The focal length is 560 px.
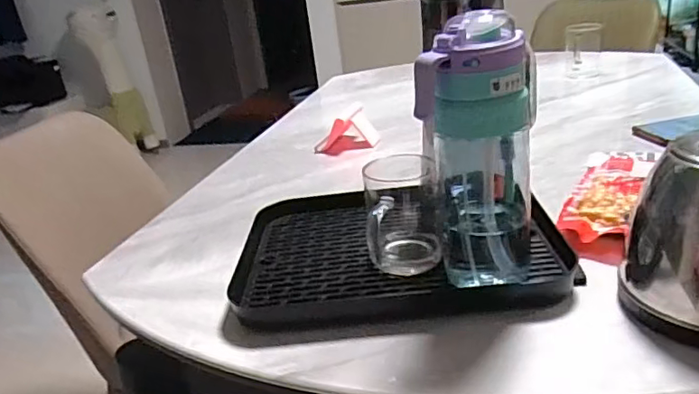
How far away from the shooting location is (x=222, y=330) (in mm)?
519

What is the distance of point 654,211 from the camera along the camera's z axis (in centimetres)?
44.0

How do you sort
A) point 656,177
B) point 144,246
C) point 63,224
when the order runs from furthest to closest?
point 63,224, point 144,246, point 656,177

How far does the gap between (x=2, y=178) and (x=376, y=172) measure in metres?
0.82

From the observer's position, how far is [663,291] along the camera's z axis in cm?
43.1

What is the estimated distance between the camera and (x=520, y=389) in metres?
0.42

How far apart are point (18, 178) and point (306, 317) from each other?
0.82m

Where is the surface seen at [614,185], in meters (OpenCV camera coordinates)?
(0.302, -0.013, 0.642)

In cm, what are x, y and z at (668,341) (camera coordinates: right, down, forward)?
(24.3, 11.0, 42.8)

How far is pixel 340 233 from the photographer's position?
63.7cm

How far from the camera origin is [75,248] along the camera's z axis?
1.21 m

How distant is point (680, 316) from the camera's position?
41.8 centimetres

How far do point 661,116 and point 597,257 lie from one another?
1.508 ft

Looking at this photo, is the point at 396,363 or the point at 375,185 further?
the point at 375,185

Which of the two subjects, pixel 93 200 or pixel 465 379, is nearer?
pixel 465 379

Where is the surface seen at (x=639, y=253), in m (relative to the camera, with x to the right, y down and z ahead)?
(0.234, 0.045, 0.453)

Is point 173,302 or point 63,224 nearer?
point 173,302

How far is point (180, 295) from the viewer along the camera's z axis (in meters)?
0.58

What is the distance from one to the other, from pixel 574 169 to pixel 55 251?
39.30 inches

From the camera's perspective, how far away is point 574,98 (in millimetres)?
1051

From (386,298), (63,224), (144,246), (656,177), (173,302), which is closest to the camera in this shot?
(656,177)

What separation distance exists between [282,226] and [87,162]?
749 millimetres

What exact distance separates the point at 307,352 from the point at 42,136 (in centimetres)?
89.7
